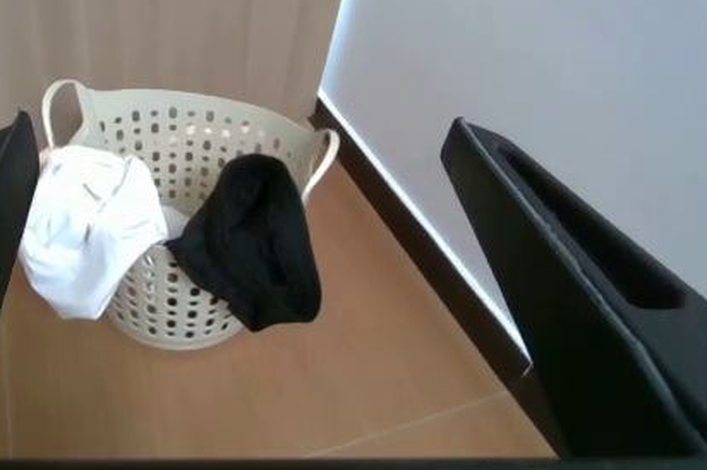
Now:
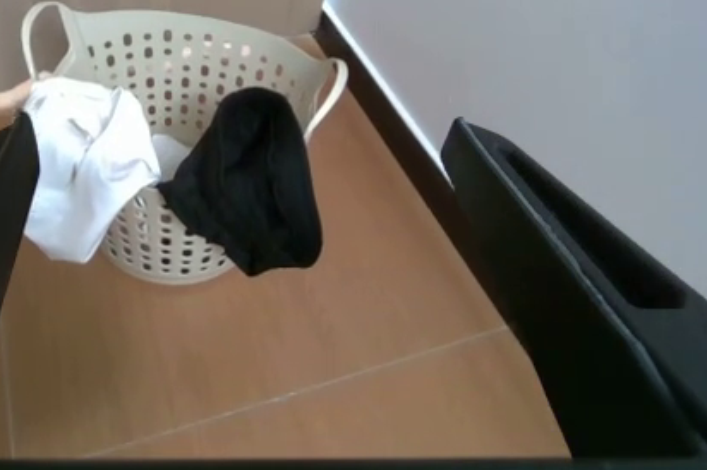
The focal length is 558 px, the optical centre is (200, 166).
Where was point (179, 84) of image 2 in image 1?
[183, 158]
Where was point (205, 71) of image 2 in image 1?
[207, 145]
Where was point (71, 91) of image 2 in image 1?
[85, 159]
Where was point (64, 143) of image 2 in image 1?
[78, 206]
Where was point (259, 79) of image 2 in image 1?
[258, 151]
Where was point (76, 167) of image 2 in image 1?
[89, 227]
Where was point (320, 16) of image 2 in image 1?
[315, 103]
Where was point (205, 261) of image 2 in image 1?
[209, 324]
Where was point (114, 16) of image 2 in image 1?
[124, 94]
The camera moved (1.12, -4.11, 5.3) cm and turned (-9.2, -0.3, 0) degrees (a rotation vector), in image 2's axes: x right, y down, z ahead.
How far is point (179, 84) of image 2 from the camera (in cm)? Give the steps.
In image 1: (183, 158)
Lens distortion: small
With the camera's turn undone = (183, 158) rotated by (9.2, 0.3, 0) degrees = (186, 67)
Parallax in y = 67 − 84 = -17 px
Pixels from centre = 67 − 166 = -99 px
Depth = (focal length × move down − pixels from centre × move ahead) / parallax = (558 × (-4.11) − (-99) × 5.3) / (-17) = (-2293.38 − (-524.7)) / (-17) = -1768.68 / (-17) = 104.0 cm
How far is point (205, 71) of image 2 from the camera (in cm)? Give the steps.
In image 1: (207, 145)
Lens distortion: small
With the camera's turn undone = (207, 145) rotated by (9.2, 0.3, 0) degrees = (210, 54)
Parallax in y = 54 − 71 = -17 px
Pixels from centre = 54 − 166 = -112 px
Depth = (focal length × move down − pixels from centre × move ahead) / parallax = (558 × (-4.11) − (-112) × 5.3) / (-17) = (-2293.38 − (-593.6)) / (-17) = -1699.78 / (-17) = 100.0 cm
